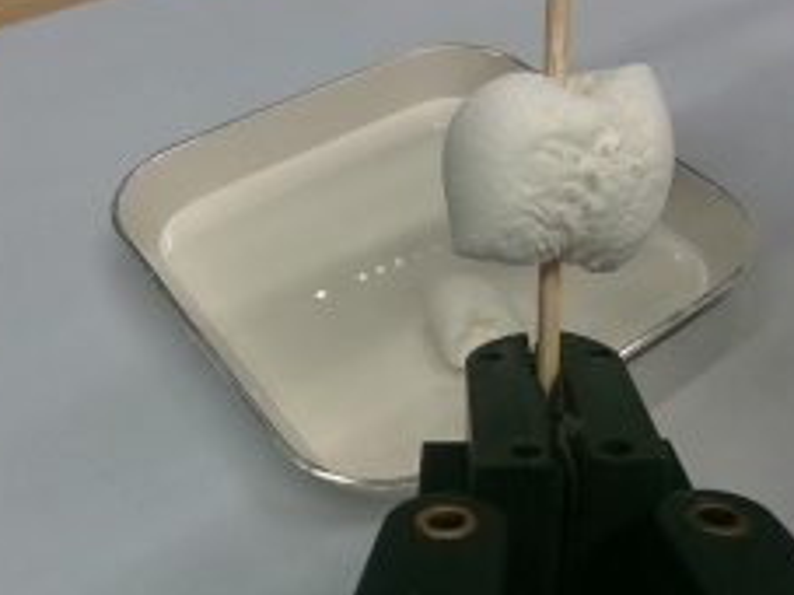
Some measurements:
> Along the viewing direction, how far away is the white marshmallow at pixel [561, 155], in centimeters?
10.0
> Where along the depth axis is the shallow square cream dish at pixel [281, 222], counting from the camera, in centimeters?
24.8
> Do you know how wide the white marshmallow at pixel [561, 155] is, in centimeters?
2.3
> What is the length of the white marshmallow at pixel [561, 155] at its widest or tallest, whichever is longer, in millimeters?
32
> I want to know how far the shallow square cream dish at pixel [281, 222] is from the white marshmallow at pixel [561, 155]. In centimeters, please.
16.6
